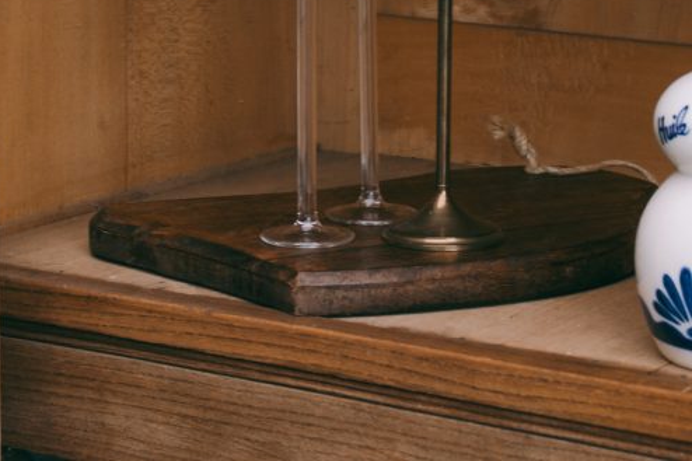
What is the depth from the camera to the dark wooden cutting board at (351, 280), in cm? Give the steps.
Edges: (88, 245), (653, 192)
Physical size parallel to the image plane ≈ 34.1 cm
Size in the image = √((653 − 88)² + (245 − 192)²) = 567 px
Focal length ≈ 3330 px
Distance = focal length × physical size / size in the image = 3330 × 34.1 / 567 = 200.3 cm
